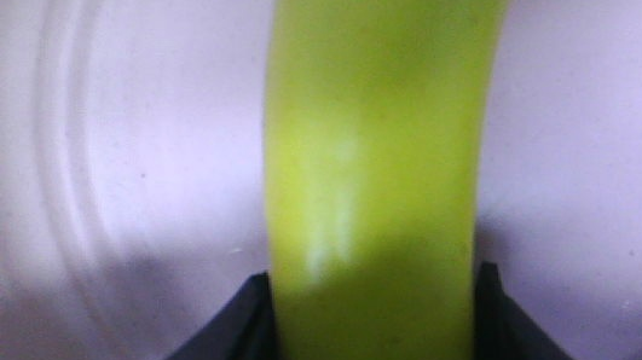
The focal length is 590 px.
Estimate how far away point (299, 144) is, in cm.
9.7
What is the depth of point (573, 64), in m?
0.128
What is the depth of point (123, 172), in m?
0.124
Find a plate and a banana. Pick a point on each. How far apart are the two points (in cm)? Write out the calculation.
Plate: at (626, 156), depth ≈ 12.9 cm
Banana: at (388, 17), depth ≈ 9.1 cm
Gap in the image plane ≈ 5.5 cm
Depth gap = 12.9 - 9.1 = 3.8 cm
Straight-line distance = sqrt(gap in the image plane^2 + depth gap^2) = sqrt(5.5^2 + 3.8^2) = 6.7 cm
